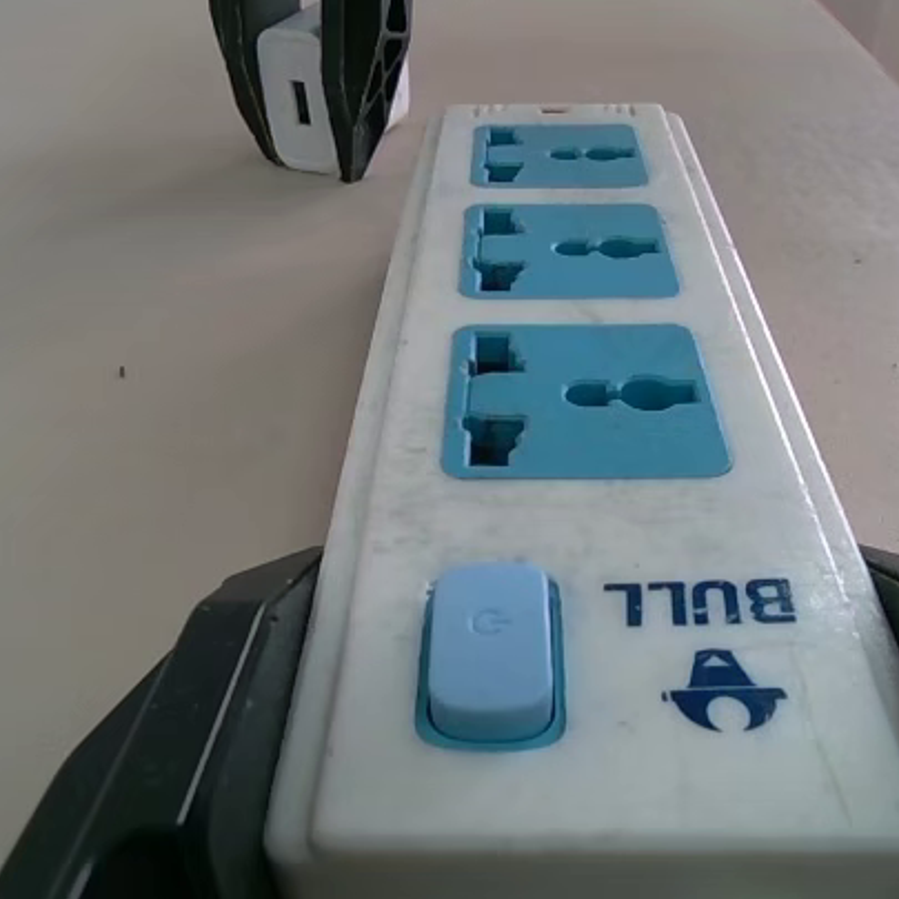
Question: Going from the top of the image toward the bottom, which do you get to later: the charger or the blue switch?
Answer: The blue switch.

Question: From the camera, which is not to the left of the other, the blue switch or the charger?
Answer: The blue switch.

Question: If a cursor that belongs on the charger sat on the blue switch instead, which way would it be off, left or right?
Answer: Right.

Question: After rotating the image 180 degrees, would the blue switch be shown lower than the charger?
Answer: No.

